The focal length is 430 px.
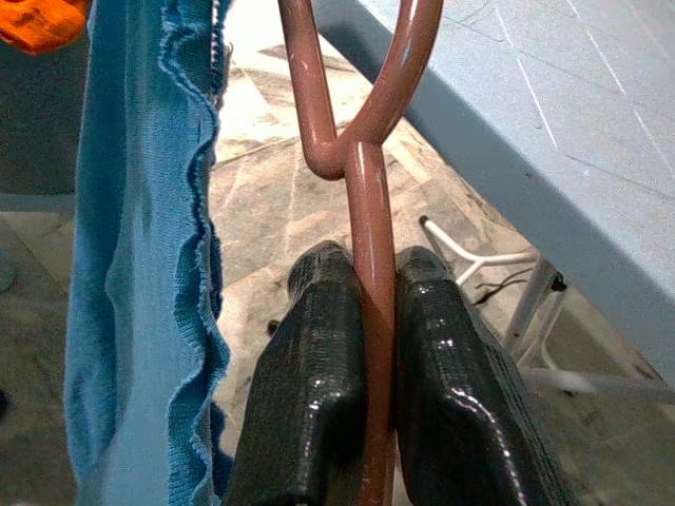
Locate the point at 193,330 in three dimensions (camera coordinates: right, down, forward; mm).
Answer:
(-26, 15, 78)

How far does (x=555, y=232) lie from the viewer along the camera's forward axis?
0.26 metres

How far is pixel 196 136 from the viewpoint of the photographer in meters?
0.08

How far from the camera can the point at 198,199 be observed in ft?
0.26

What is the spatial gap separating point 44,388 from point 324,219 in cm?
68.1

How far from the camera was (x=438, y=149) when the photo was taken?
29.5cm

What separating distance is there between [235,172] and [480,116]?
89.7 centimetres

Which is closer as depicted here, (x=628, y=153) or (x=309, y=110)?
(x=309, y=110)

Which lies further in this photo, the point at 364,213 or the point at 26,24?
the point at 26,24

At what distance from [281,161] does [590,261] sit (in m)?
0.98

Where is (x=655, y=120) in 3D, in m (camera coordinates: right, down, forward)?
(0.264, -0.107, 0.350)

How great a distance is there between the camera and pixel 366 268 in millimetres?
78

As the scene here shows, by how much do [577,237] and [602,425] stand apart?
1.05 m

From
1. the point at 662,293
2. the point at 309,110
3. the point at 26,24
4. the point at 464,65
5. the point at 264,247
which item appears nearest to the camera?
the point at 309,110

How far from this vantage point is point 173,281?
3.19 inches

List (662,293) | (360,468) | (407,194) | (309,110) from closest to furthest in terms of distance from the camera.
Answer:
(360,468) → (309,110) → (662,293) → (407,194)

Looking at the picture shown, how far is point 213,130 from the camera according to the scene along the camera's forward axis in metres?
0.08

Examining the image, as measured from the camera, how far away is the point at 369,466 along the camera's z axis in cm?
7.0

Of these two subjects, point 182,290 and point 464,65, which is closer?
point 182,290

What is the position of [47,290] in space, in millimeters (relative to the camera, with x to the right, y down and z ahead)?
(-580, 82, 855)

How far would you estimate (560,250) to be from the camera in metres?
0.26

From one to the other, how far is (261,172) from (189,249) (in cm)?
106.4
